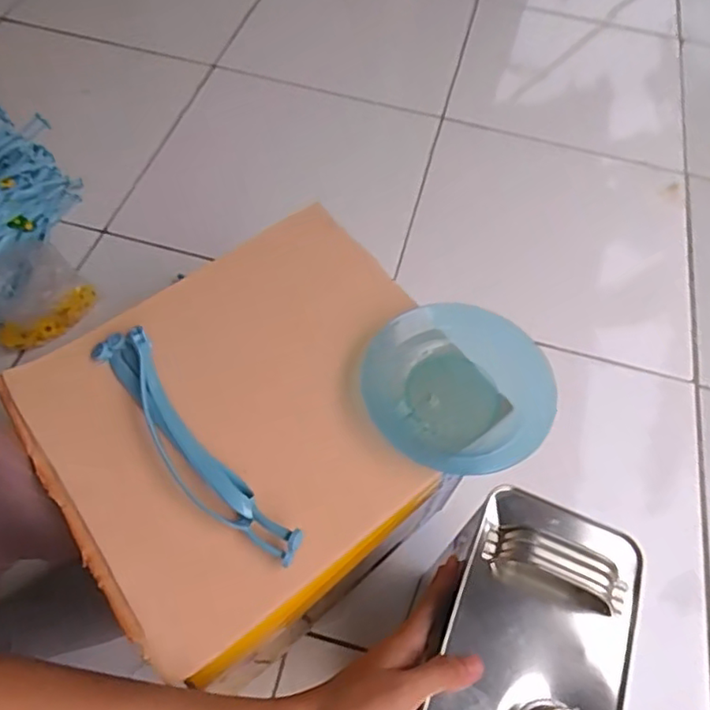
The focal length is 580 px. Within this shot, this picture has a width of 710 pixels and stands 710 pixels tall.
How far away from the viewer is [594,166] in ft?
3.016

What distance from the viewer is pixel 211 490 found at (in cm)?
36.4

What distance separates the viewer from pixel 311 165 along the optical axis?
956 mm

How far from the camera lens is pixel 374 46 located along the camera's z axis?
3.652ft

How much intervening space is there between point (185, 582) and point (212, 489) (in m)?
0.055

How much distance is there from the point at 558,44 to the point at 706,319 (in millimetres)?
1125

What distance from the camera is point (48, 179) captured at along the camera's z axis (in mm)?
710

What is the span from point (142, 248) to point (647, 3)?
1559mm

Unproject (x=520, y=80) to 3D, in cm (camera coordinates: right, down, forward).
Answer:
(48.8, -81.2, 172.7)

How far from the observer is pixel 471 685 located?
0.332 meters

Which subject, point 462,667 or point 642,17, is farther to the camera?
point 642,17

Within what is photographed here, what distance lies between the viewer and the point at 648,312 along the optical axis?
2.958 ft

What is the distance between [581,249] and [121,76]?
816mm

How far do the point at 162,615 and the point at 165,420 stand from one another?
0.119 meters

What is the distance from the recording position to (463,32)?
1.126m

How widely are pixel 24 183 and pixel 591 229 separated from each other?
805 millimetres

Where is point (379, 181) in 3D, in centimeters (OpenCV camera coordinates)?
(4.1, -28.9, 97.2)

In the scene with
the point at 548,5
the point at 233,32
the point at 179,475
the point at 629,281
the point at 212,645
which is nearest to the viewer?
the point at 212,645

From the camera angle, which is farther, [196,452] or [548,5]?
[548,5]

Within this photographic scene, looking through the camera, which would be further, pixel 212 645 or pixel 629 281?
pixel 629 281

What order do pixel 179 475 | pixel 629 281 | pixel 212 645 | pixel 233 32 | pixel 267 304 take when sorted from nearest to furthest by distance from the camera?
pixel 212 645, pixel 179 475, pixel 267 304, pixel 629 281, pixel 233 32

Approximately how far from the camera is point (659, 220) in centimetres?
89.2

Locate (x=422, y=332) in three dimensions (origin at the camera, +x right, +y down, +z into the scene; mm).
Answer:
(49, -16, 428)
